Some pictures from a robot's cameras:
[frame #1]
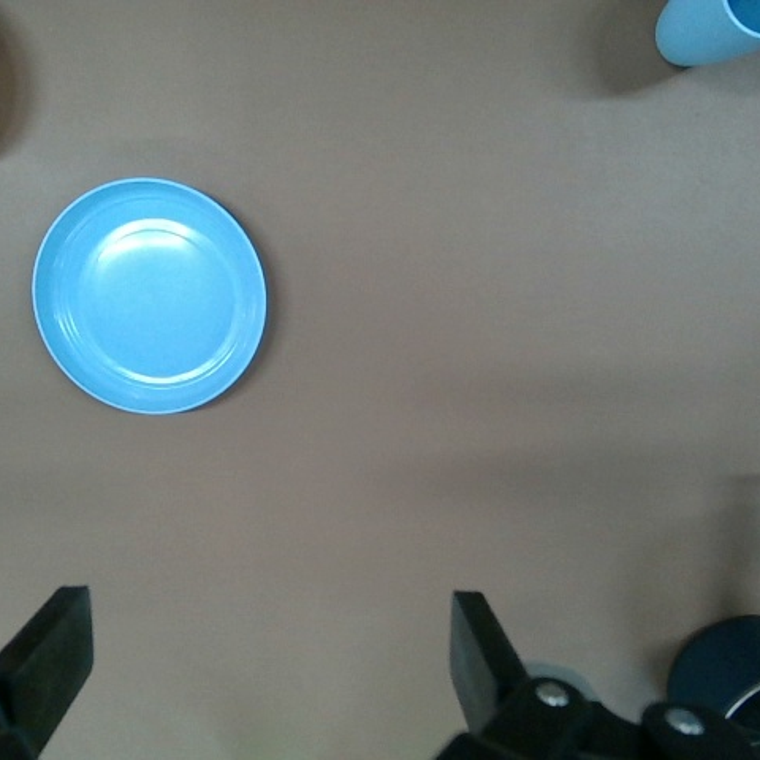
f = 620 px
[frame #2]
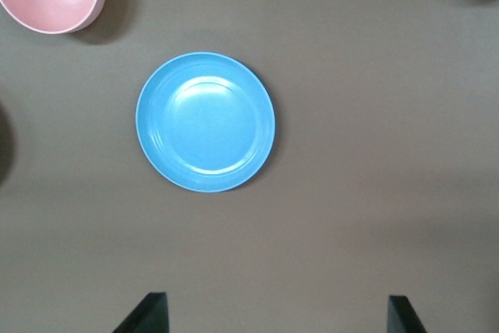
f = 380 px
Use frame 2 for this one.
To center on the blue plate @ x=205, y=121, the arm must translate left.
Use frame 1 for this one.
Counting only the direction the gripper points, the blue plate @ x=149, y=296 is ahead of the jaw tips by 38.7cm.
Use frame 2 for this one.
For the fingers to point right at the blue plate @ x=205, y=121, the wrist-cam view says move up.
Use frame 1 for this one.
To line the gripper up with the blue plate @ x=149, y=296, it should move 13.2cm to the left and 9.1cm up.
